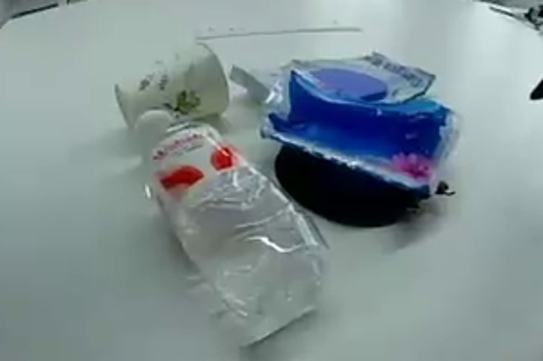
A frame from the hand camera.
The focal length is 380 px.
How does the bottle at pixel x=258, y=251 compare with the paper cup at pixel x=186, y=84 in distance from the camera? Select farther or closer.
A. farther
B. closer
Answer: B.
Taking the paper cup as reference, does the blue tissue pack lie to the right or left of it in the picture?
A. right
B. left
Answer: A.
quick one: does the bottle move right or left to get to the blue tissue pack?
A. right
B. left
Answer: A.
